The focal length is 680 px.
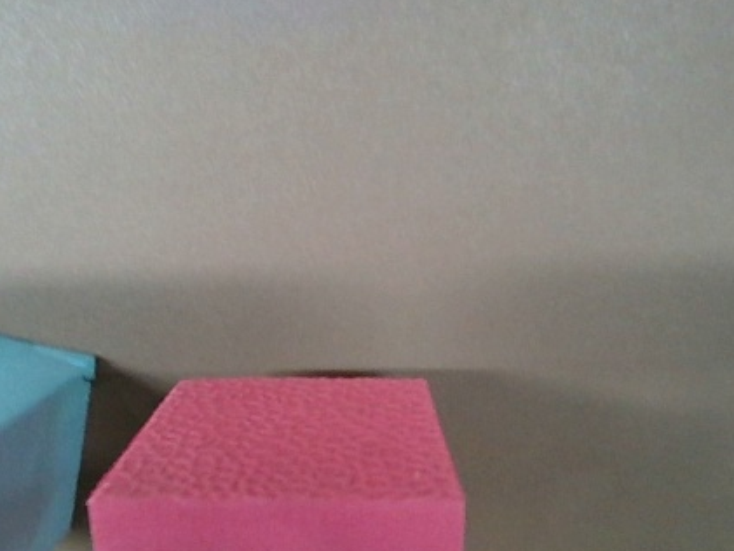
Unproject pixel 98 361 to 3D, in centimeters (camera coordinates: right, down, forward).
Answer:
(-7.9, 2.5, 19.4)

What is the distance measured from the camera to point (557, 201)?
7.23 inches

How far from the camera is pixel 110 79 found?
0.182m

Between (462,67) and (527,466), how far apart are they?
112 mm

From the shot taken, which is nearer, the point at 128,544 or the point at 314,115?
the point at 128,544

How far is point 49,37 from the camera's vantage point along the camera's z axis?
7.13 inches

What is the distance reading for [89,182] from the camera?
18.6 cm

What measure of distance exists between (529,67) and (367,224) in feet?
0.188

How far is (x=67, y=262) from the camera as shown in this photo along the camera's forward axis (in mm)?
190

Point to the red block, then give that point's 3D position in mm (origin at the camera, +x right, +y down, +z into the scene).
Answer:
(278,522), at (-15, 40, 107)

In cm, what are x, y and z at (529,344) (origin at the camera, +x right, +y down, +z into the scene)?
(4.5, 1.9, 19.0)

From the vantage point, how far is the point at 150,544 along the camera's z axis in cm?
10.6

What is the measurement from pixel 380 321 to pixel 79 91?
103 mm

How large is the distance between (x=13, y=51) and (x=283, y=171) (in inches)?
3.13

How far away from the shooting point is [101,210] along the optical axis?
18.7 cm

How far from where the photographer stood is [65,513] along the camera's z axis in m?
0.194

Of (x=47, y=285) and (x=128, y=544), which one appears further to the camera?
(x=47, y=285)
